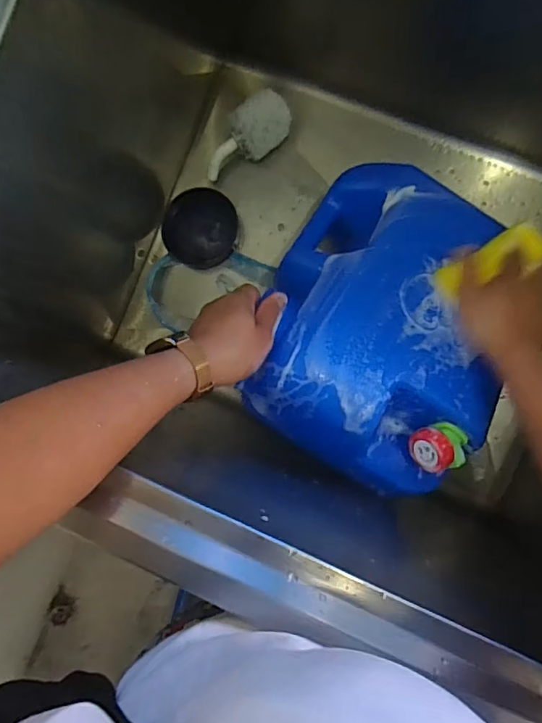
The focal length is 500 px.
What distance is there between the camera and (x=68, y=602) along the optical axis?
1112 mm

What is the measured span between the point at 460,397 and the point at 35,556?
0.897 metres

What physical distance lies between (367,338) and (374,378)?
0.124 feet

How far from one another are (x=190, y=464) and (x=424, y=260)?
0.481 meters

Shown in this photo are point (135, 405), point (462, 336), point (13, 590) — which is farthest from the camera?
point (13, 590)

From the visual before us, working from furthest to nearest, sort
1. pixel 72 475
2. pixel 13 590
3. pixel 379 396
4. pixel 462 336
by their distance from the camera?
pixel 13 590
pixel 462 336
pixel 379 396
pixel 72 475

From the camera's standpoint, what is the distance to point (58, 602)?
3.615 feet

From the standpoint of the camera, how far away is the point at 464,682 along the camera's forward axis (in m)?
0.317

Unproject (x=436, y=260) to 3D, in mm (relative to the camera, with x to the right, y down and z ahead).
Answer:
(165, -101, 495)

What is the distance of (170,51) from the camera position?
0.694 m

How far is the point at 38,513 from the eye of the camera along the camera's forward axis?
0.918 ft

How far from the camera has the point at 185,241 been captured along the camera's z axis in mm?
700

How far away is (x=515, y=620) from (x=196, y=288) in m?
0.617

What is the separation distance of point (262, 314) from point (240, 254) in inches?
11.59

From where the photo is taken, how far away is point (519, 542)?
0.663m

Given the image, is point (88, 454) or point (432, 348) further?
point (432, 348)

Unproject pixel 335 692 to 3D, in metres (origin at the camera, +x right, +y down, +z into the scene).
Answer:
(0.027, 0.139, 0.209)

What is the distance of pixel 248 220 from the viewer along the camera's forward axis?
2.325ft

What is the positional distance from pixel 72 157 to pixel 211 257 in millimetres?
213

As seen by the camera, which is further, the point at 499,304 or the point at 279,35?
the point at 279,35

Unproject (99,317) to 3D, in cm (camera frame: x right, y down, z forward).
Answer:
(-25.0, -6.5, 72.4)

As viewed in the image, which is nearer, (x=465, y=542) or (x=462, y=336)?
(x=462, y=336)

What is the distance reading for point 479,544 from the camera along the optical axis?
0.690m
